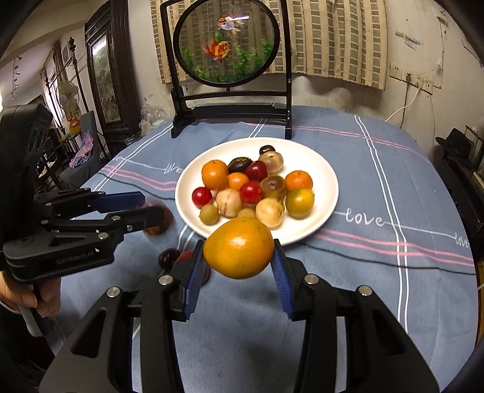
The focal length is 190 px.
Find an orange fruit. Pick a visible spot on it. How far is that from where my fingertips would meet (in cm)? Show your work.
Where the fingertips would meet: pixel (241, 248), depth ≈ 12.9 cm
Orange fruit: pixel (239, 248), depth ≈ 9.4 cm
Forward = object depth - fingertip depth = 9.4 - 12.9 = -3.5 cm
Right of the fingertips ≈ -0.1 cm
Down from the fingertips ≈ -1.0 cm
Distance = sqrt(forward^2 + right^2 + down^2) = sqrt((-3.5)^2 + (-0.1)^2 + (-1.0)^2) = 3.6 cm
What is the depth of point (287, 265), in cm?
8.7
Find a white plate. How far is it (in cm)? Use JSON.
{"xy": [299, 157], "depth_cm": 33.1}
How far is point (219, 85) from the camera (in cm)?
45.8
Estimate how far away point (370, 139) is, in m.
0.380
